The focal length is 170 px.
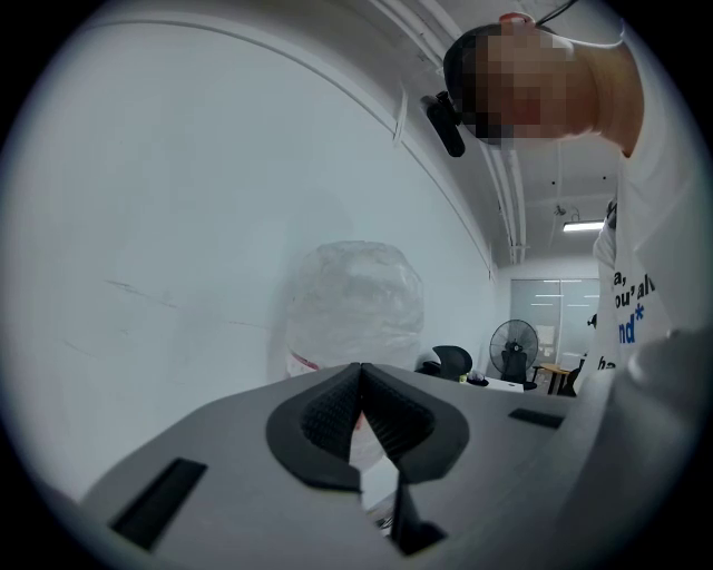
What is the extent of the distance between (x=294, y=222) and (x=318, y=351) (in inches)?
12.30

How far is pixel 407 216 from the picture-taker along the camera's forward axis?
693mm

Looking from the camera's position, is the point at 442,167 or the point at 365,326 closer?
the point at 365,326

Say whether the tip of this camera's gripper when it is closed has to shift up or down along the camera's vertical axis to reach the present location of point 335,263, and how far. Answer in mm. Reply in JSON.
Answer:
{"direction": "up", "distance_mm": 78}

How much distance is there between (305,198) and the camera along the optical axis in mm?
402

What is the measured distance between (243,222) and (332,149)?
14.37 inches

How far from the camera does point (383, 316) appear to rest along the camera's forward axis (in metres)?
0.20

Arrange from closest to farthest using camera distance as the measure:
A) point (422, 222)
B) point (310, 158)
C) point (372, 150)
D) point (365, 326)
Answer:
point (365, 326) → point (310, 158) → point (372, 150) → point (422, 222)

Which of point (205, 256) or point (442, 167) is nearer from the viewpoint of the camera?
point (205, 256)

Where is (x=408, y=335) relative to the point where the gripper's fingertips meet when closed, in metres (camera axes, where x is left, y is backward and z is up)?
(-0.064, -0.120, -0.024)

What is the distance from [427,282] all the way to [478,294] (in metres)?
1.26

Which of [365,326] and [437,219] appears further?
[437,219]

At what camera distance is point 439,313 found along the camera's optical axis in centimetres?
89.3

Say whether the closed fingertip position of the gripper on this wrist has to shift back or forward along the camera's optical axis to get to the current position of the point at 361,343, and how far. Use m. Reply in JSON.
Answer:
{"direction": "forward", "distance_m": 0.090}

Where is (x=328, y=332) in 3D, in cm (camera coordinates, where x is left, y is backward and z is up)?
(3.8, -20.6, -6.4)

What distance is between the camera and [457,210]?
1174 millimetres

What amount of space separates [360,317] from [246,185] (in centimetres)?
38.1

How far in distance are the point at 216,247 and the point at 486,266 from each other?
2.62 metres

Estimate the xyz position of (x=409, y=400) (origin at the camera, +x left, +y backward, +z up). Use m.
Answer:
(-0.023, -0.065, -0.053)

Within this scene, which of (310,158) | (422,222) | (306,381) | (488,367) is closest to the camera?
(306,381)

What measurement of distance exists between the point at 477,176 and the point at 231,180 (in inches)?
94.35

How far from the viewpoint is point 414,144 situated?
797 millimetres

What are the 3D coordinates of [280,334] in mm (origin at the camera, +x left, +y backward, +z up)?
(179, -355, -120)

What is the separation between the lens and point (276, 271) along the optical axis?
35.8cm

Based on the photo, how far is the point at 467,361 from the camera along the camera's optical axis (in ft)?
2.45

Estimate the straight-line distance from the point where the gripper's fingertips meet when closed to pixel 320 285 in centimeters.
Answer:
12.8

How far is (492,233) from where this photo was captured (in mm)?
2527
